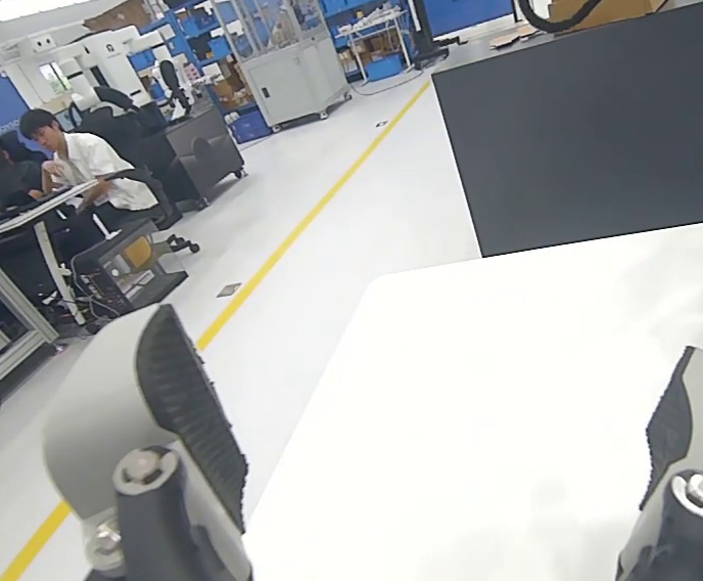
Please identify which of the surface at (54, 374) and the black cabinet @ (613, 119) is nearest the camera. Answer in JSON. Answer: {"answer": "black cabinet @ (613, 119)"}
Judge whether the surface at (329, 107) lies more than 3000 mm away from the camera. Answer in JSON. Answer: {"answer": true}
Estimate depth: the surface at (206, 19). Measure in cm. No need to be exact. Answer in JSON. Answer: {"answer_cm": 649}
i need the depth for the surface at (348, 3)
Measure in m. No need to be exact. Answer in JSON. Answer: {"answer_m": 6.17}
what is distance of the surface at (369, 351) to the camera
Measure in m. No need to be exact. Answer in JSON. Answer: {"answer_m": 0.74}
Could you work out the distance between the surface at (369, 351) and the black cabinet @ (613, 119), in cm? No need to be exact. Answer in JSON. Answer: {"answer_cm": 83}
